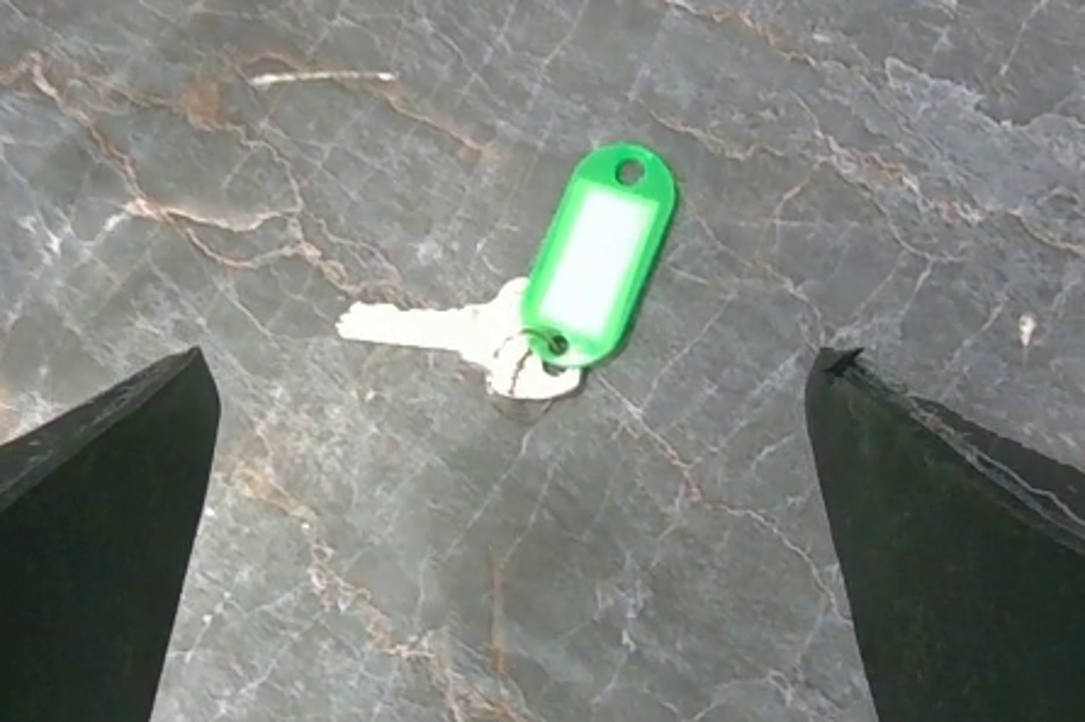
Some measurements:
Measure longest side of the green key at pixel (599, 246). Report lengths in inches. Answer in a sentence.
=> The real-world length of the green key at pixel (599, 246) comes to approximately 1.9 in.
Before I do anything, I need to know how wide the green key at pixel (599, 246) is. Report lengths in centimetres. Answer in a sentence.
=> To grasp the green key at pixel (599, 246), the gripper must open about 2.2 cm.
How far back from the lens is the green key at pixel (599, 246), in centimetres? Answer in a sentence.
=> Relative to the camera, the green key at pixel (599, 246) sits at a depth of 21.2 cm.
